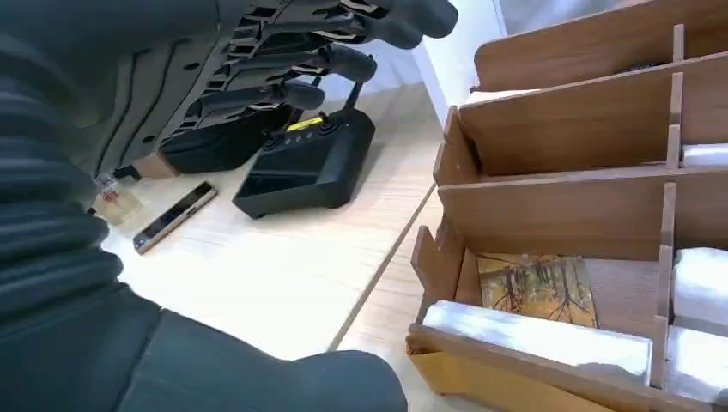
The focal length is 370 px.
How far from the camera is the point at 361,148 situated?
0.43 m

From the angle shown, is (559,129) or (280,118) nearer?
(559,129)

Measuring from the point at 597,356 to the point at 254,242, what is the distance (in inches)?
14.75

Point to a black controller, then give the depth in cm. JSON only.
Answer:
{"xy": [305, 164], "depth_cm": 44.0}

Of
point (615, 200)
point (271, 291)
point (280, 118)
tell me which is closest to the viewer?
point (615, 200)

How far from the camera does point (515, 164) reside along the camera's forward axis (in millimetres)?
213

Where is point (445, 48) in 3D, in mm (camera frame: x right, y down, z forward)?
(81, -155, 359)

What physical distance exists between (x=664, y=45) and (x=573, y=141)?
0.05 m

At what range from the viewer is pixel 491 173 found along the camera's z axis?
22.5 centimetres

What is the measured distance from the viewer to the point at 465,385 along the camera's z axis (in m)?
0.18

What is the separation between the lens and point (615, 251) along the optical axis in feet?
0.56

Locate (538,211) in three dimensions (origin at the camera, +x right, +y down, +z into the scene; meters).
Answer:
(0.083, 0.001, 0.175)

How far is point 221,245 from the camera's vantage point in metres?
0.48

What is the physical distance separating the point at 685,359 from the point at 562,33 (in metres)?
0.15

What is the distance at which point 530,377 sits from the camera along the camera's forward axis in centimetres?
14.7

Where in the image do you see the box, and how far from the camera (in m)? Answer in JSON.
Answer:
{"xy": [549, 210], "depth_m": 0.171}

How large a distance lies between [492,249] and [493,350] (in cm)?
7.1

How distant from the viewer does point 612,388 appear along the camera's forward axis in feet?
0.41

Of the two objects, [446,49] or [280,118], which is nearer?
[446,49]
